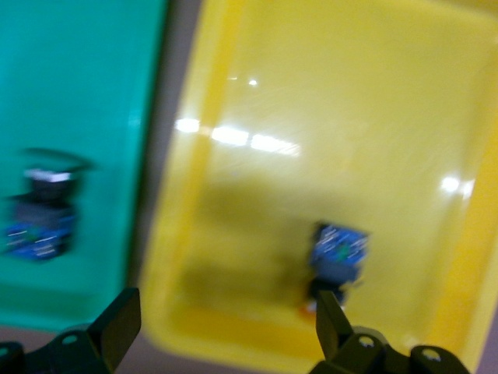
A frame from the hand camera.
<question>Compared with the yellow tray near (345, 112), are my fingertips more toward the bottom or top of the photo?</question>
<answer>Bottom.</answer>
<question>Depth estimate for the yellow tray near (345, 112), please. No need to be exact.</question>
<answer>24 centimetres.</answer>
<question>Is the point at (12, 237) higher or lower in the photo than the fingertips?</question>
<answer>Higher.</answer>
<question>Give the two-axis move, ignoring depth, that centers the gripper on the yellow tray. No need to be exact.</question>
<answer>Right: 9 centimetres, up: 11 centimetres.</answer>
